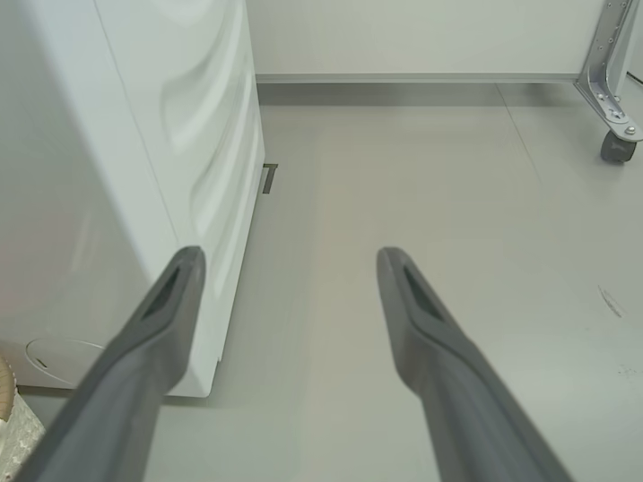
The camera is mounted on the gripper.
Prompt: Distance of the washing machine seen at x=58, y=123 from the lens? I need it in centimetres. Number only.
Response: 22.4

Prompt: The spot at x=491, y=141 is how far from the camera? I need it in centimetres. Number only.
Response: 85.7

Prompt: Find the distance between the spot at x=632, y=410 and the camera. I need it in centimetres. Number only.
Response: 47.9

Prompt: What is the depth value of the spot at x=636, y=154? I need it in centimetres. Number only.
Response: 81.4

Prompt: Depth-wise, how much farther is the spot at x=622, y=217 than the spot at x=87, y=12? I need it in centimetres. Number only.
Response: 46.9

Prompt: What distance separates the spot at x=632, y=410 from the washing machine seen at x=58, y=123? I need it in centimetres. Number only.
Response: 58.3

Prompt: Depth-wise, which is further back, the spot at x=438, y=201 or the spot at x=477, y=116?
Response: spot at x=477, y=116

